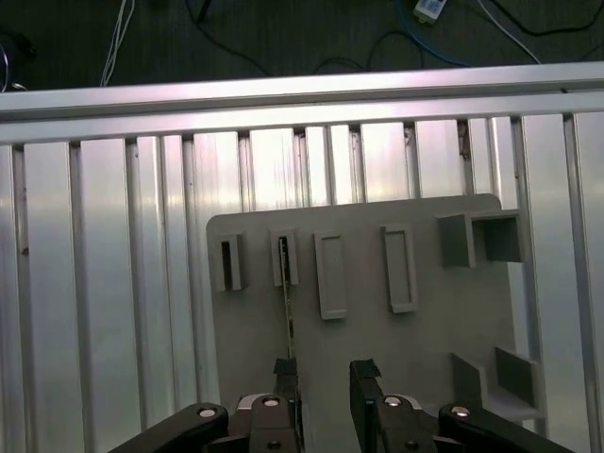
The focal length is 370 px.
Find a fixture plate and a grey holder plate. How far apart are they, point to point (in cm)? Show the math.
Fixture plate: pixel (377, 344), depth ≈ 25.5 cm
Grey holder plate: pixel (426, 330), depth ≈ 25.6 cm
Difference across the image ≈ 3.5 cm
Depth difference = 25.6 - 25.5 = 0.1 cm
Distance = √(difference across the image² + depth difference²) = √(3.5² + 0.1²) = 3.5 cm
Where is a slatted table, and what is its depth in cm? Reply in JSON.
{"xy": [95, 282], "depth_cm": 26.1}
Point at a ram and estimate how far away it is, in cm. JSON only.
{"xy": [286, 303], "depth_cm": 25.0}
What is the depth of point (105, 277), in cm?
26.1
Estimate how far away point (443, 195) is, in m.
0.268
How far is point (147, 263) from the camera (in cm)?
26.3
